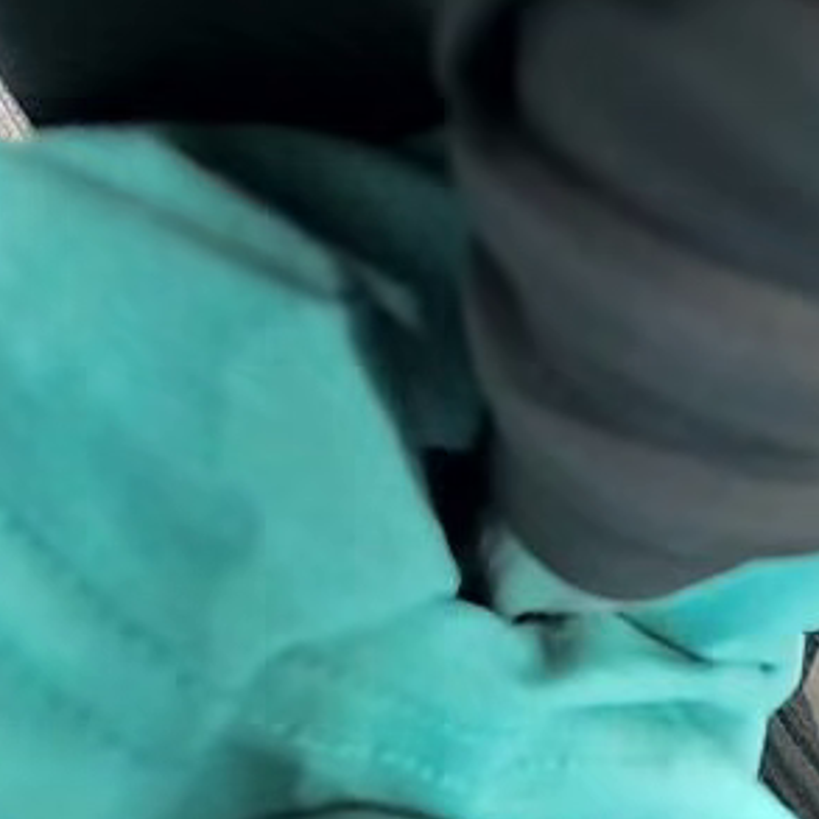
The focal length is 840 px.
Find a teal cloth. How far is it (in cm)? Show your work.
Location: (68, 535)
Edge pixels: (301, 809), (413, 153)
Apparent size = √((413 - 301)² + (809 - 153)²) = 665 px
Physical size ≈ 7.1 cm
Depth = focal length · physical size / apparent size = 840 · 7.1 / 665 = 9.0 cm
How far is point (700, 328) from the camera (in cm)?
6.8
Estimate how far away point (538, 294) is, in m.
0.07
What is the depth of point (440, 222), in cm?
8.4
